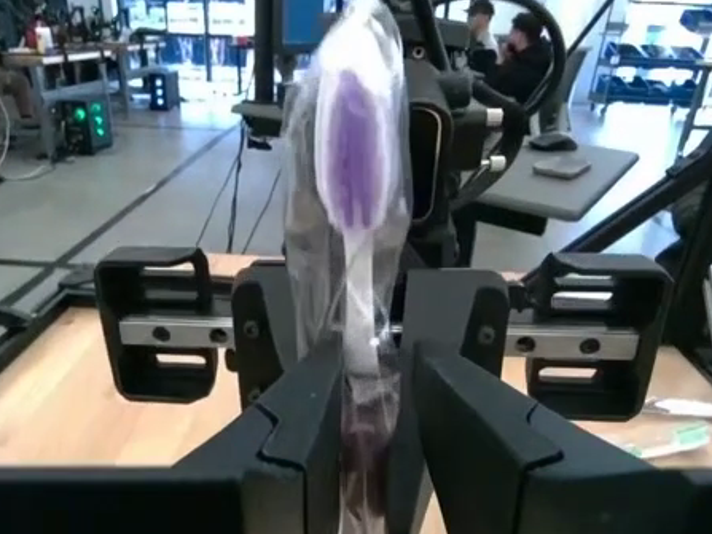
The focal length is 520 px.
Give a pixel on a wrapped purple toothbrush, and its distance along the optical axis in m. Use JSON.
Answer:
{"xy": [352, 164], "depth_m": 0.109}

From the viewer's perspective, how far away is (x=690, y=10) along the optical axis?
425.9 cm

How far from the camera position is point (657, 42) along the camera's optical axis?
4335 millimetres

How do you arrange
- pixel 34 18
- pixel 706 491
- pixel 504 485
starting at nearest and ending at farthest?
pixel 706 491
pixel 504 485
pixel 34 18

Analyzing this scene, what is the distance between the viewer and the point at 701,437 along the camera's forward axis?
46.5cm

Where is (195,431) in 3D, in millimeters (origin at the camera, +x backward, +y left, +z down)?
(-433, 138, 140)

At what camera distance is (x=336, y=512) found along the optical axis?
95 mm

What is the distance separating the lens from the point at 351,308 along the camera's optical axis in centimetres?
11.1

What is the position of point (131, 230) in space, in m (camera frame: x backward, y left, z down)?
(-3.060, 1.370, -0.222)

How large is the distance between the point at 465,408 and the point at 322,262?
5.0cm

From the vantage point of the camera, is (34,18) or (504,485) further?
(34,18)

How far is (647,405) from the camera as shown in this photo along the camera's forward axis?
504 mm

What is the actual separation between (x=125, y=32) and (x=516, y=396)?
5690mm

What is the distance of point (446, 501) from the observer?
0.087 metres

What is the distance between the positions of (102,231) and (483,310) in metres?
3.272

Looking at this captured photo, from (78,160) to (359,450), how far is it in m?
5.015

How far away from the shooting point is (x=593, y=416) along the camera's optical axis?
0.174 metres

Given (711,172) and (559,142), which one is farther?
(559,142)
